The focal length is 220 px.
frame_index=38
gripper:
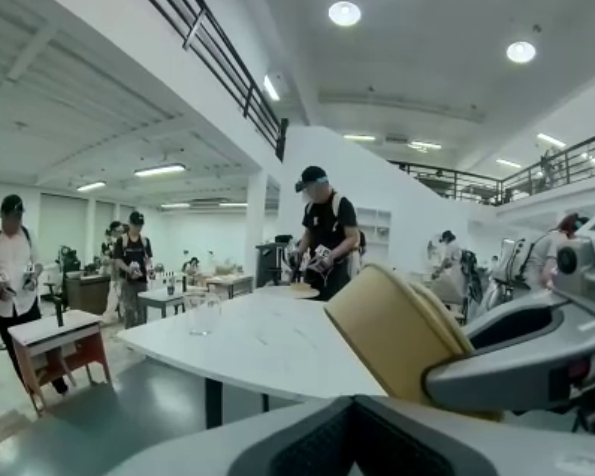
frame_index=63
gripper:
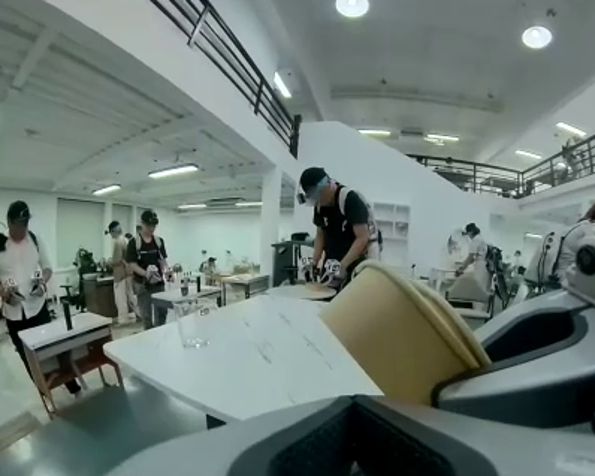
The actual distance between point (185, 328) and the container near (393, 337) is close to 0.5 metres.
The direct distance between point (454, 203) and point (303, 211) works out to 3.0 metres.
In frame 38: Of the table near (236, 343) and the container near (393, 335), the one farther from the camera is the table.
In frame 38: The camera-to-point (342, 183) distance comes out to 4.5 metres.
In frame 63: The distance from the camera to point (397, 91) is 5.8 metres.
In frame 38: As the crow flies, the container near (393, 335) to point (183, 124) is 3.4 metres.
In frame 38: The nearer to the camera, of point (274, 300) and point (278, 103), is point (274, 300).
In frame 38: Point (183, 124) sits 2.8 metres from the camera.
